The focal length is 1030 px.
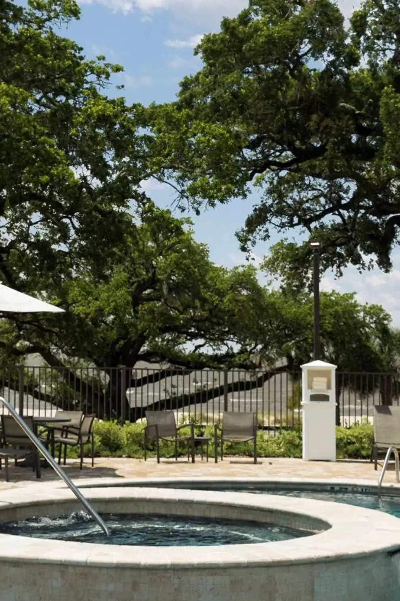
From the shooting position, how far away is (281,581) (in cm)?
730

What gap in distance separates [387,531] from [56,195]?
18644mm

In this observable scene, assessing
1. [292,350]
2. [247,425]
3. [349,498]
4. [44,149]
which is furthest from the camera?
[292,350]

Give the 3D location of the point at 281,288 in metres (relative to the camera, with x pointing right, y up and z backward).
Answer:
(2.68, 0.40, -34.17)

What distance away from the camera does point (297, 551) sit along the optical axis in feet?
24.6

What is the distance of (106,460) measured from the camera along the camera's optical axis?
18.9 metres

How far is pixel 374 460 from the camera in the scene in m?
17.7

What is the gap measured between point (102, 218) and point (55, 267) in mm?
1830

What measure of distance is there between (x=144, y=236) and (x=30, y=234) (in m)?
3.22

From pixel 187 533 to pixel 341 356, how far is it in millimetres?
30385

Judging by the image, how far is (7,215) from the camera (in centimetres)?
2721

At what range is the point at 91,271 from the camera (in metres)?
28.3

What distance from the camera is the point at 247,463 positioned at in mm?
18737

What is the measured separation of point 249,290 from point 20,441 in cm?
2118

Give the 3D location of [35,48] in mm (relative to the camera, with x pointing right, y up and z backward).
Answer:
(-4321, 6635, -26757)

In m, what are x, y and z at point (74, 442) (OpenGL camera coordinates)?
(-2.18, -2.45, -17.97)

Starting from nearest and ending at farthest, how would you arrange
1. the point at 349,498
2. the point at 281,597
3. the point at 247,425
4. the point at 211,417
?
the point at 281,597 → the point at 349,498 → the point at 247,425 → the point at 211,417

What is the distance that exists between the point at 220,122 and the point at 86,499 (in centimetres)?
2136

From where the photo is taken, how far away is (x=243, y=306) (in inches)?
1424

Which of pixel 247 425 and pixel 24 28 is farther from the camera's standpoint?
pixel 24 28

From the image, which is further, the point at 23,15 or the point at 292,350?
the point at 292,350

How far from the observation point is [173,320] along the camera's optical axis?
3596cm

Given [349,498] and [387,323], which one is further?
[387,323]
